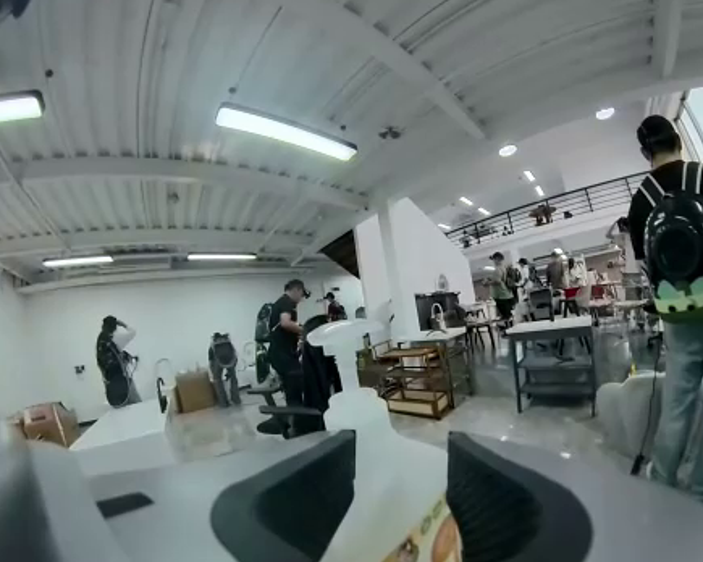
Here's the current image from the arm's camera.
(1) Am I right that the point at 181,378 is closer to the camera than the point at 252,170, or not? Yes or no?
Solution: no
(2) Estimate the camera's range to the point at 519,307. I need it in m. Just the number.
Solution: 2.84
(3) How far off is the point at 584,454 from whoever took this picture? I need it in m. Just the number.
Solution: 0.82
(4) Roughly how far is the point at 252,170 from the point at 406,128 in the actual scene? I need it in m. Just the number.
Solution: 1.75
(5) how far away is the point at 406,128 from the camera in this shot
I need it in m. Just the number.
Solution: 2.32
